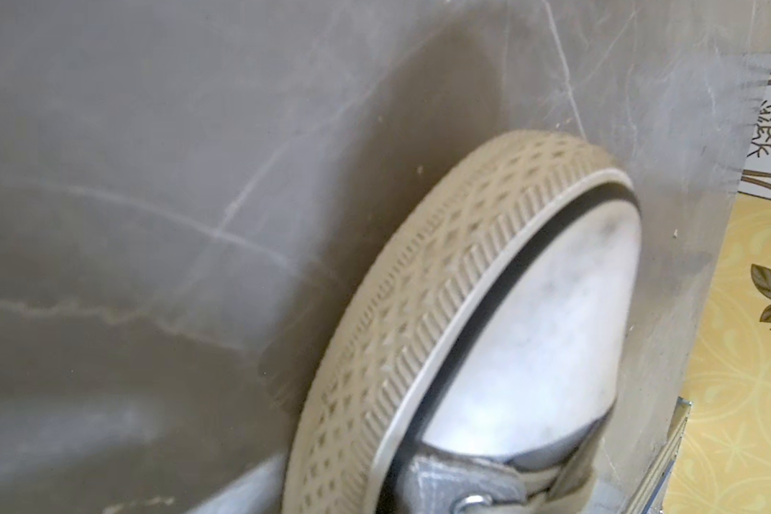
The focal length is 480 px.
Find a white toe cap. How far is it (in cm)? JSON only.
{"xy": [536, 341], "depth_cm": 9.2}
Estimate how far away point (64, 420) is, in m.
0.071
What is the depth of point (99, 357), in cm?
7.2
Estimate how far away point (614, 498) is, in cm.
40.7
